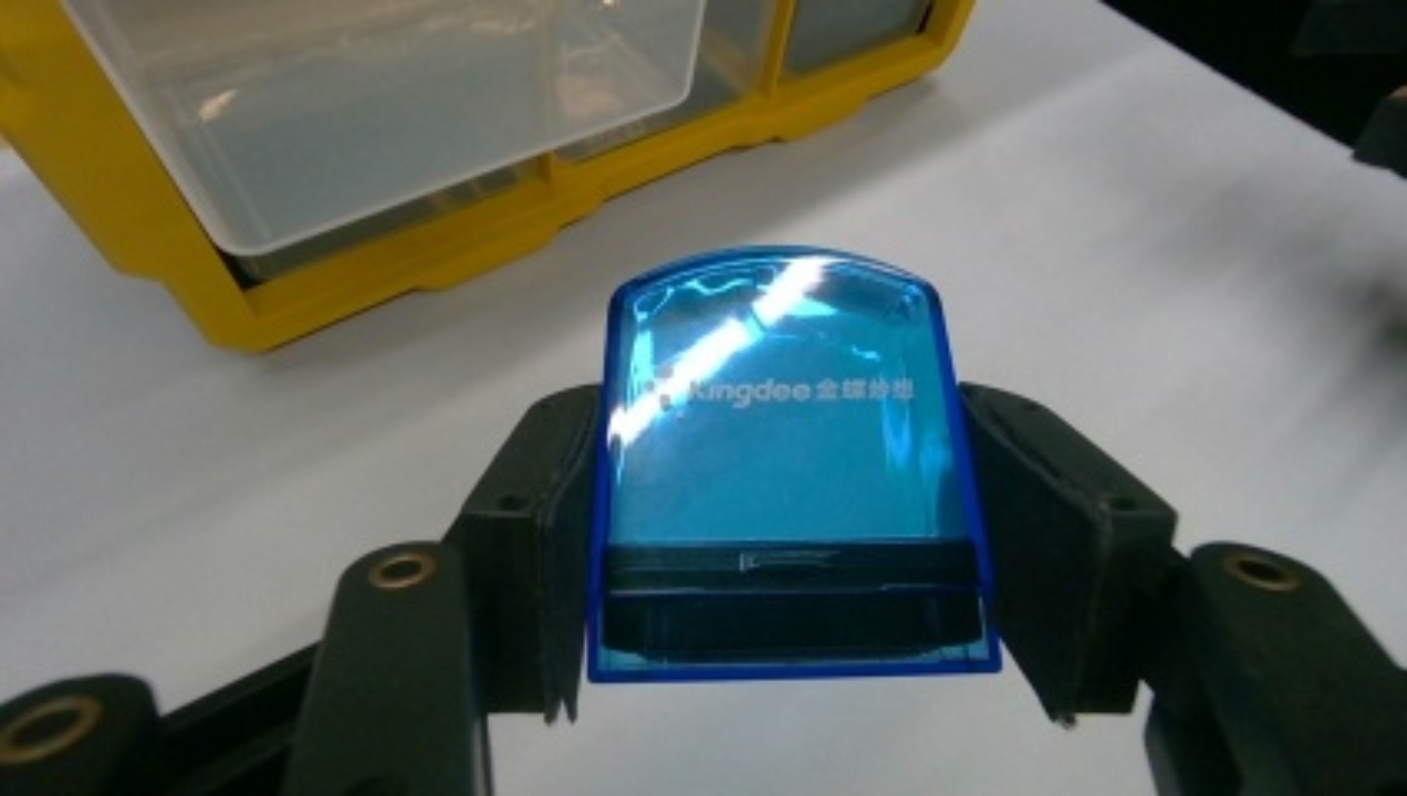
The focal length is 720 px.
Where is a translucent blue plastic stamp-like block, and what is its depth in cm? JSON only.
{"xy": [788, 545], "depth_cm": 8.5}
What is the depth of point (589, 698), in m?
0.21
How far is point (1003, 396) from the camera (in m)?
0.10
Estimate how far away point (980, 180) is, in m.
0.37
